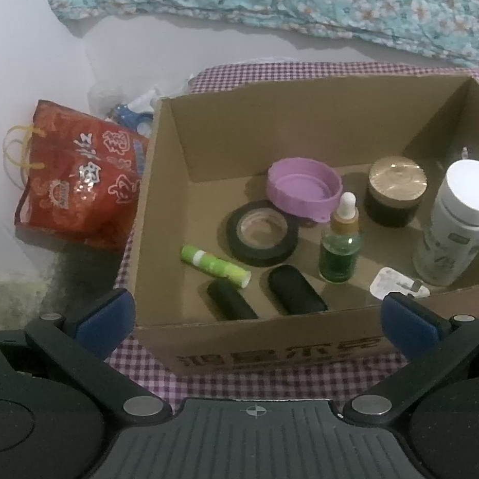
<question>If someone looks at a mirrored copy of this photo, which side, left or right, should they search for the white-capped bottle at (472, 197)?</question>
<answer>Left.</answer>
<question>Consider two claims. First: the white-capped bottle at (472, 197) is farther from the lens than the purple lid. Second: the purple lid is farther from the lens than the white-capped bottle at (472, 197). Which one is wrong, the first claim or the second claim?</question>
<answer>The first claim.</answer>
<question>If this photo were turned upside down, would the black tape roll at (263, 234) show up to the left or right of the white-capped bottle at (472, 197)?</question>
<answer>Right.</answer>
